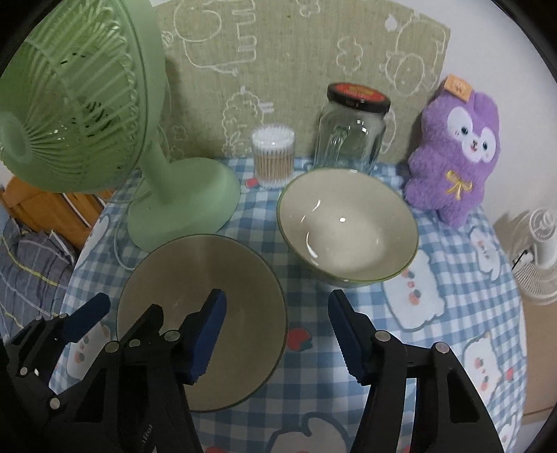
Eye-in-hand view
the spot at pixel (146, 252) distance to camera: 0.230 m
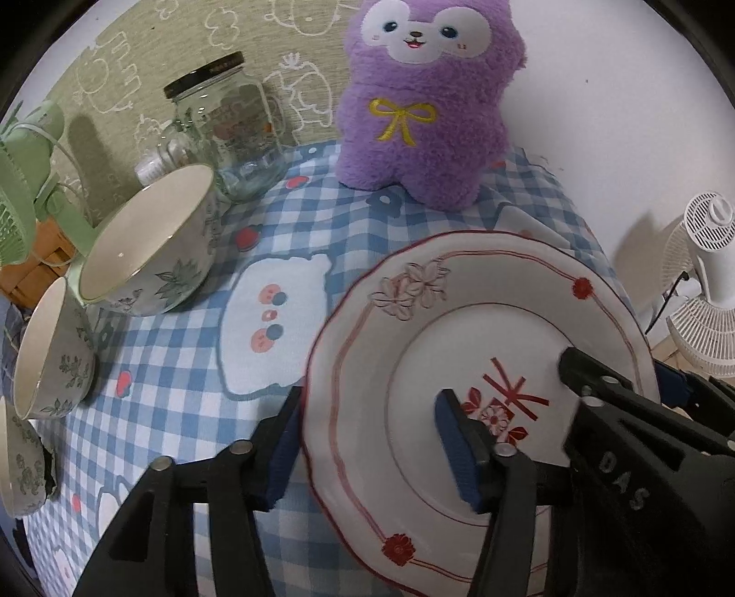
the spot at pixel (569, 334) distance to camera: 0.128 m
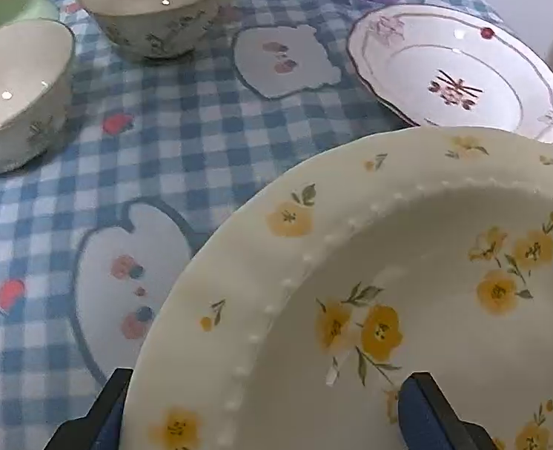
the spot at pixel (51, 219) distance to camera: 0.263 m
